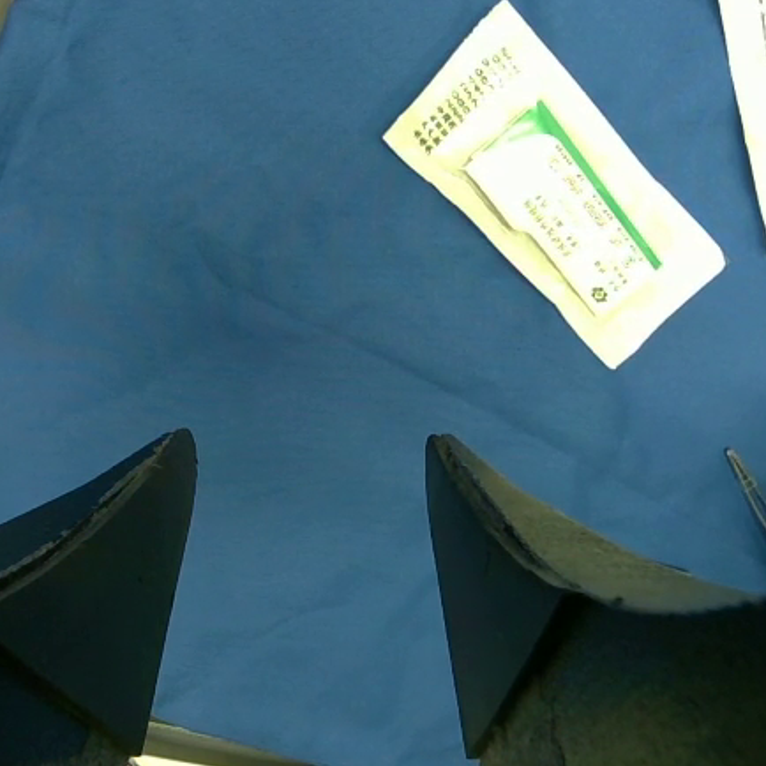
Operator: Could you tell me the width of the packet at [505, 135] in inches? Tell me briefly.
Robot: Something like 2.2 inches.
Operator: For this image, determine the depth of the blue cloth at [172, 232]. Give it in inches. Tell me briefly.
Robot: Somewhere near 9.5 inches.
Operator: How far would I have to move to get from the packet at [505, 135] to the blue cloth at [172, 232] in a straight line in inches? Tell me briefly.
Robot: It comes to 4.8 inches.
Operator: Camera-to-packet at [505, 135] range in inches? Tell me briefly.
Robot: Around 9.5 inches.
